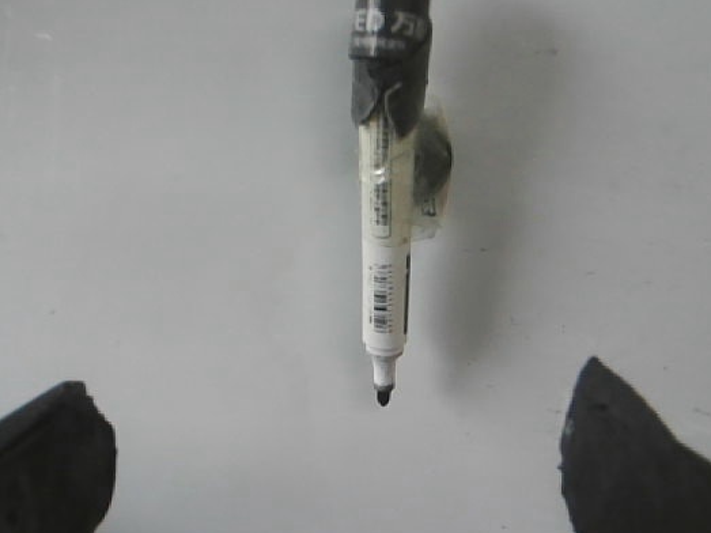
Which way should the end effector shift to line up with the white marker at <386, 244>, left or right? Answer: Right.
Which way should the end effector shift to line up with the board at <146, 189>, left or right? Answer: Left.
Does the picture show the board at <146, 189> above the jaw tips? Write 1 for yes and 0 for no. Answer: 1.
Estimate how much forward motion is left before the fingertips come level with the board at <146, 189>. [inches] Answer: Approximately 5.2 inches.
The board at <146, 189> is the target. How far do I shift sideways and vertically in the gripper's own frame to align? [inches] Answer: Left 2.5 inches, up 0.9 inches.
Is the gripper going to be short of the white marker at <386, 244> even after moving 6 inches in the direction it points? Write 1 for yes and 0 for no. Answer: 0
